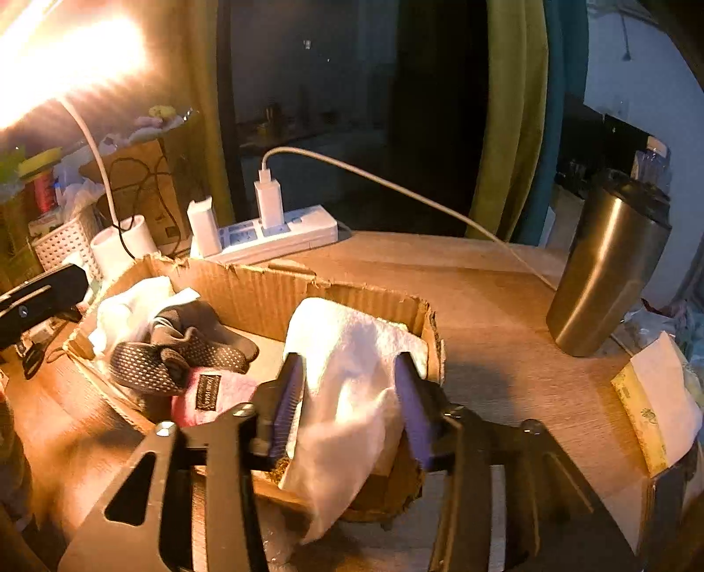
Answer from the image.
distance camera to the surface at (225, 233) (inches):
12.4
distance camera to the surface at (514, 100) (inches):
18.6
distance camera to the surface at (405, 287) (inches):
10.8
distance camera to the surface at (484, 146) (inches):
23.3
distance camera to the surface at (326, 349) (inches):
4.6
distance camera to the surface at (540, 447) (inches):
2.1
